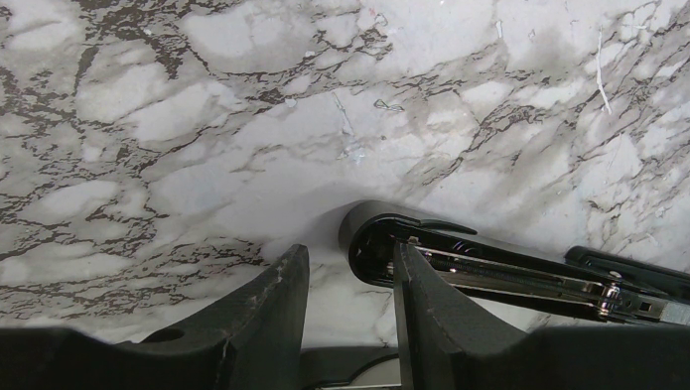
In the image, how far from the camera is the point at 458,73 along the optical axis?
0.169 metres

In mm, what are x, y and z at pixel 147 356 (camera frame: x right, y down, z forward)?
(-19, 16, 43)

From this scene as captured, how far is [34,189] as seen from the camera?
0.134m

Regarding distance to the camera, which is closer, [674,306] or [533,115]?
[533,115]

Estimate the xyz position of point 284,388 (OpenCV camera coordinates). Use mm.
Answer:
(-14, 44, 97)

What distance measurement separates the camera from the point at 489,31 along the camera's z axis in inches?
6.64

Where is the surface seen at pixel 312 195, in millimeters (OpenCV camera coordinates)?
(-12, 0, 164)

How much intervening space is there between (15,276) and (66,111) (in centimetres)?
5.5

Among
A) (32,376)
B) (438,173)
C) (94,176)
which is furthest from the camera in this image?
(438,173)

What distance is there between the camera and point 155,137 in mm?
141

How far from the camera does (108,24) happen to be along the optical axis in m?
0.128

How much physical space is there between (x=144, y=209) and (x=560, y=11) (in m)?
0.181

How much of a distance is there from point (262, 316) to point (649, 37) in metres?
0.222

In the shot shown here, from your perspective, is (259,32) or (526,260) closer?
(259,32)

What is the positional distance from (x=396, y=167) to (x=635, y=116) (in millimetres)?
137

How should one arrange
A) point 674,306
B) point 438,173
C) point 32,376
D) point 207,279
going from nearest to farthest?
1. point 32,376
2. point 207,279
3. point 438,173
4. point 674,306

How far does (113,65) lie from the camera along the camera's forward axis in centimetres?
13.1

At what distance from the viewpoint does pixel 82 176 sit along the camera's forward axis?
0.137m

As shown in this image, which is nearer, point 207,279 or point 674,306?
point 207,279

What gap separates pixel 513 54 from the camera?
0.175m

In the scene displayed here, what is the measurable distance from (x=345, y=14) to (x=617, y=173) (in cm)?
16.7

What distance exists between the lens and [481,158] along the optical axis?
0.606 feet

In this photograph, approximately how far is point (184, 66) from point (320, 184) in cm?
6.0
